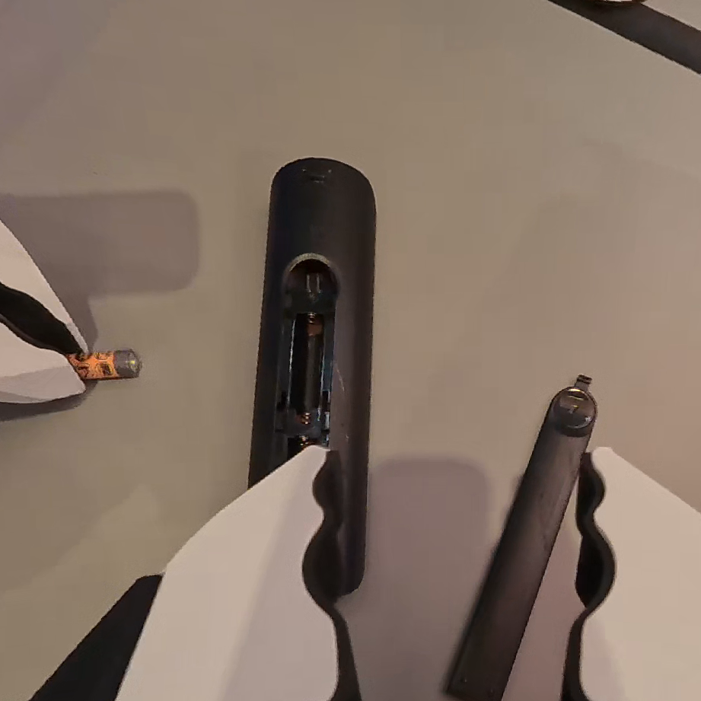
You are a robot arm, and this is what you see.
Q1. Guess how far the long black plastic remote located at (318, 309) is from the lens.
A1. About 253 mm

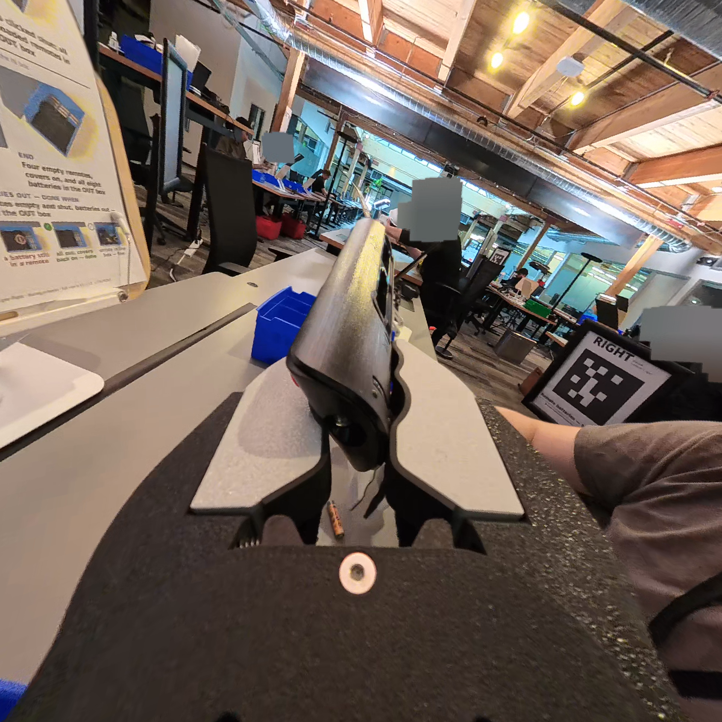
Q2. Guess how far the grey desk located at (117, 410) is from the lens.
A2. About 371 mm

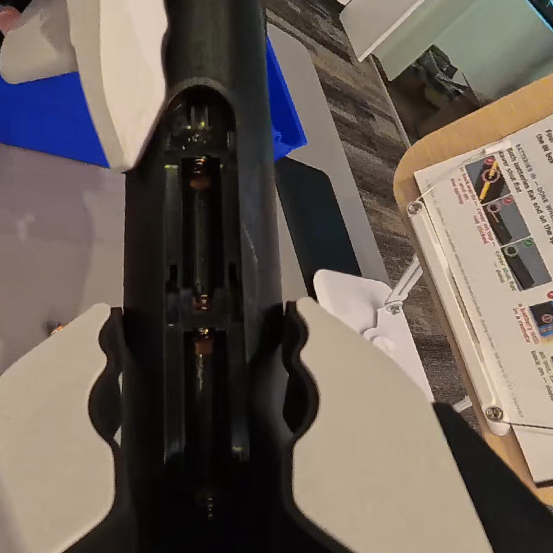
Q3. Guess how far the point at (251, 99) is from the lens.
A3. About 156 mm

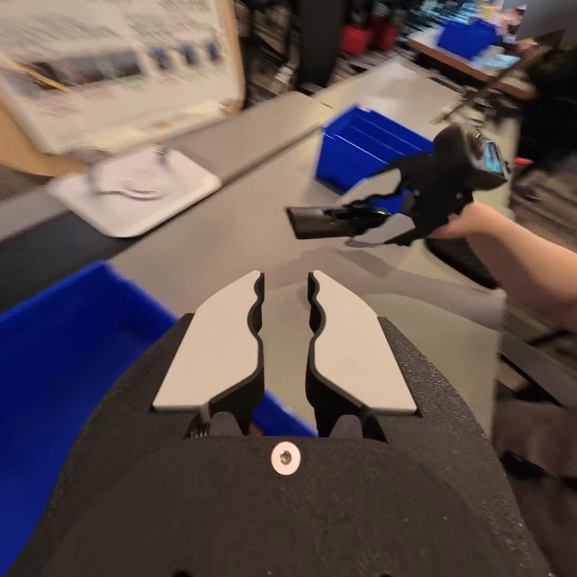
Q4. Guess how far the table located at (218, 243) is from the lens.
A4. About 407 mm

